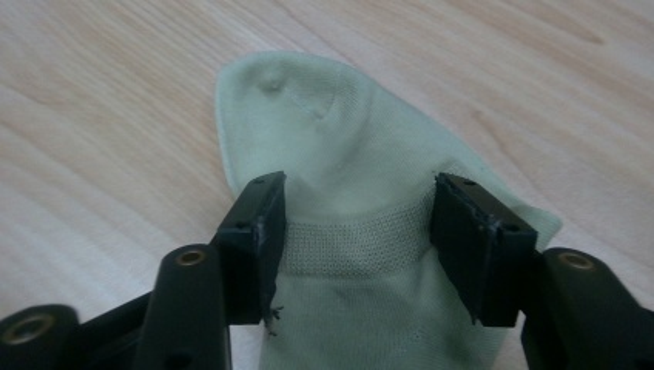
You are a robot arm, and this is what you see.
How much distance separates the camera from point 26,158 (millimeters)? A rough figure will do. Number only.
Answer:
118
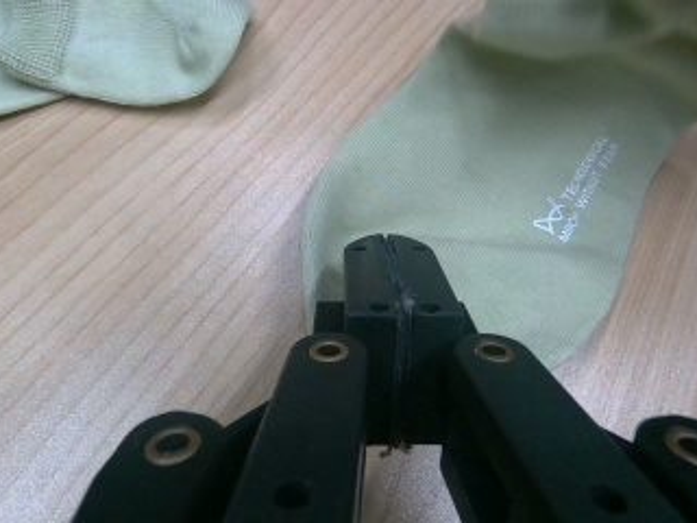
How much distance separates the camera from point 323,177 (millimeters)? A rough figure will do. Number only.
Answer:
110
